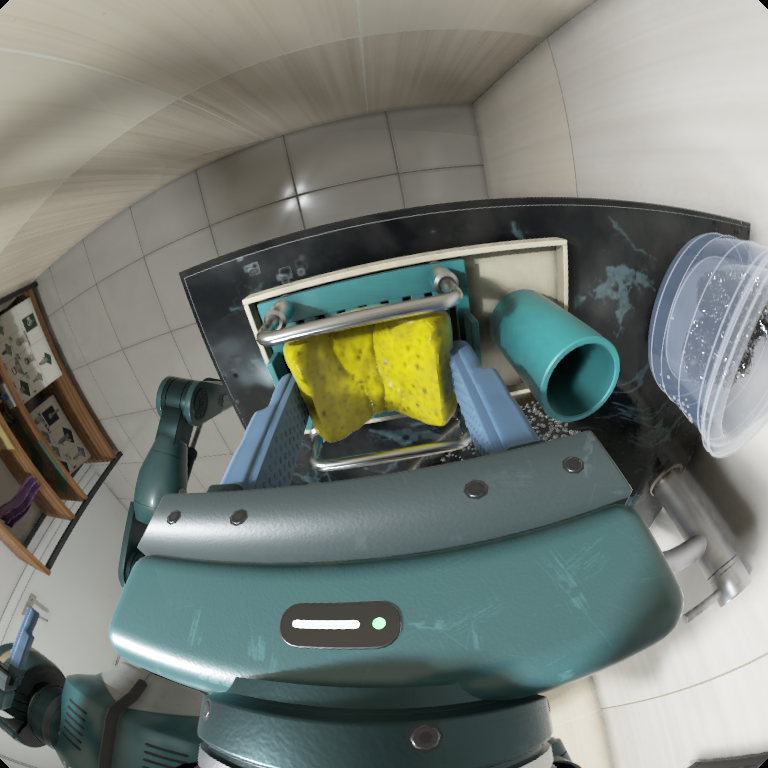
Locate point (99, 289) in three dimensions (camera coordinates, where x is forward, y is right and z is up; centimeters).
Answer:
(89.8, -113.6, 37.7)

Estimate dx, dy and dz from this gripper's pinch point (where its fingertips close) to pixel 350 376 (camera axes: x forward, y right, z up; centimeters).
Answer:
(-0.5, -1.1, -0.1)

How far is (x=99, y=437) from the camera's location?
1.21 m

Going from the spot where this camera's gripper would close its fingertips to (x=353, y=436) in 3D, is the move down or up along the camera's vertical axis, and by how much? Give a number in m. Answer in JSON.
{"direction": "down", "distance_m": 0.040}

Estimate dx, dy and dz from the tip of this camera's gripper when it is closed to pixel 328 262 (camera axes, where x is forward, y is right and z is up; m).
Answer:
(0.007, -0.025, 0.060)

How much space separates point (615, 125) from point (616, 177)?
0.08m

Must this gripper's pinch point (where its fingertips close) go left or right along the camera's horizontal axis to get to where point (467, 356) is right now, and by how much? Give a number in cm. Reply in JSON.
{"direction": "right", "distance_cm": 3.8}

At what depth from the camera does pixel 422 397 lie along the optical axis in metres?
0.14

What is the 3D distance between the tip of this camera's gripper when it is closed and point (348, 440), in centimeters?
8.4

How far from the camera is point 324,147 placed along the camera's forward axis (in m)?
0.74

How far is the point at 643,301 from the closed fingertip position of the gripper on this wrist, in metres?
0.19

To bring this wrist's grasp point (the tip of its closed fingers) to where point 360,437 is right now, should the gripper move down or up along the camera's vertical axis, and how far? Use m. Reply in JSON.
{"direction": "down", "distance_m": 0.041}

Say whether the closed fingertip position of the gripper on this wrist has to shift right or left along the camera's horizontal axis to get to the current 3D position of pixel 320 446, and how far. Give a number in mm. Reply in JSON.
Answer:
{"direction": "left", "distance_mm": 30}

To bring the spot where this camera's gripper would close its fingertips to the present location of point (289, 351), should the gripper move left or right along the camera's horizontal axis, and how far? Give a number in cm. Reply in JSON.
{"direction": "left", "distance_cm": 3.5}

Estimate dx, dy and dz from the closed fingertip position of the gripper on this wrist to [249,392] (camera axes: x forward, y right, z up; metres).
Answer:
(0.047, -0.084, -0.010)

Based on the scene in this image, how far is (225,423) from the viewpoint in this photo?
4.047ft

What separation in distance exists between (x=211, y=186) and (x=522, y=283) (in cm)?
103.0

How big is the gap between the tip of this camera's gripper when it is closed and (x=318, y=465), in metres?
0.05

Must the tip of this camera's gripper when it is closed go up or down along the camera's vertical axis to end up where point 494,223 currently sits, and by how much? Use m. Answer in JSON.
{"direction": "up", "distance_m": 0.081}

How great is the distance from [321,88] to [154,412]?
4.544 feet
